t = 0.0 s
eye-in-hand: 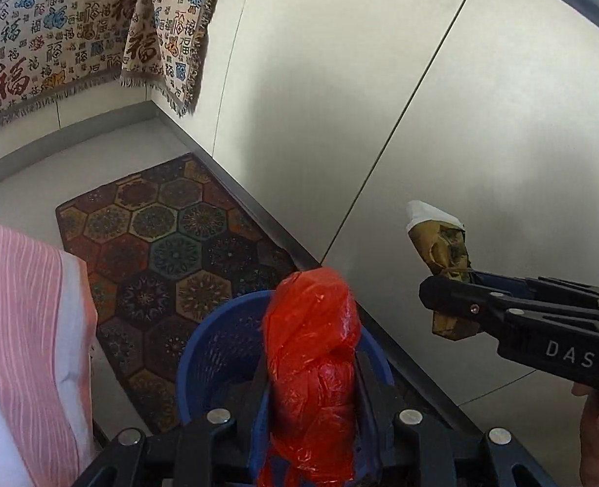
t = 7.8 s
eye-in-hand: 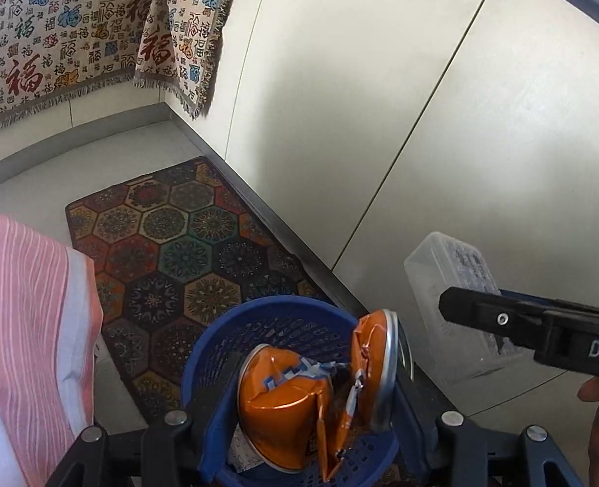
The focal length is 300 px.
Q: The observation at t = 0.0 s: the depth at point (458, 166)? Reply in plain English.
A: Estimated at 13.3 inches.
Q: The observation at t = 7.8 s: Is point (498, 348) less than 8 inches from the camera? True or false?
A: True.
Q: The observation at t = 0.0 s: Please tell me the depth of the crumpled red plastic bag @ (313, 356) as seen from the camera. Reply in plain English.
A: The depth is 3.9 inches.
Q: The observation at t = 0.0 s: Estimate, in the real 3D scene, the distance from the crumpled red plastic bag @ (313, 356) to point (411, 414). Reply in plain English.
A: They're about 1.6 inches apart.
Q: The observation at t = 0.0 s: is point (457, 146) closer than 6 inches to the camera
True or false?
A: False.
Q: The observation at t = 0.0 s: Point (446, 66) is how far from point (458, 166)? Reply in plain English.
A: Estimated: 5.2 inches.
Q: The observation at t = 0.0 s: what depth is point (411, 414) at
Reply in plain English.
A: Somewhere near 2.7 inches.
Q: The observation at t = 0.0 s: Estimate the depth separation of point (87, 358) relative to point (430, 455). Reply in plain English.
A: 4.9 inches farther.
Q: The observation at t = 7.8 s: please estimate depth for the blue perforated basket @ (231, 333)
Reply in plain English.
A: It's roughly 13.2 inches from the lens.
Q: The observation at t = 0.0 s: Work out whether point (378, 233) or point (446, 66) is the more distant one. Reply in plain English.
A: Point (378, 233) is further.
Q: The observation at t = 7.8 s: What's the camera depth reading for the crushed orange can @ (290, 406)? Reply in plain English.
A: Roughly 3.3 inches.
